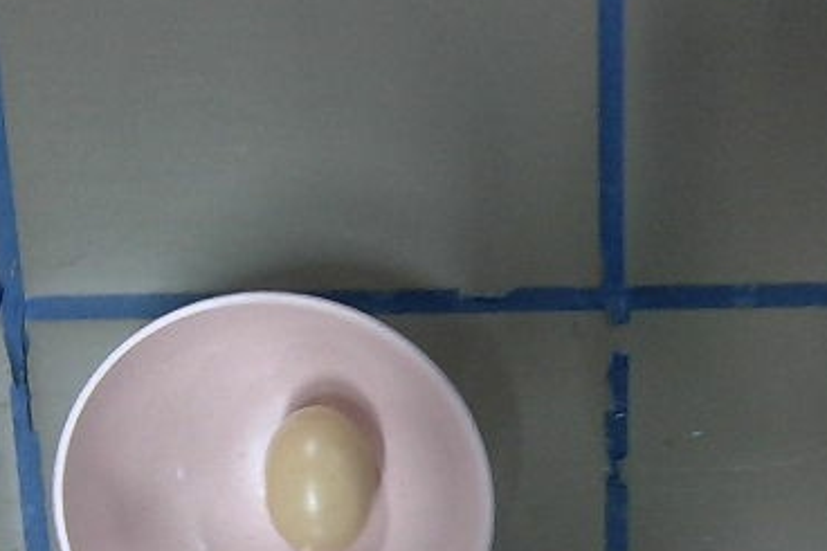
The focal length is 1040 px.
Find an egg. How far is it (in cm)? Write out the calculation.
Position in the image: (322, 466)
Edge pixels: (266, 482), (378, 482)
Size in pixels = 378 − 266 = 112 px
True size ≈ 4.3 cm
Depth = focal length × true size / size in pixels = 1040 × 4.3 / 112 = 39.9 cm
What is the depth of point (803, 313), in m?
0.421
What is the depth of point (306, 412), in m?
0.399
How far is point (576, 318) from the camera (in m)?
0.418
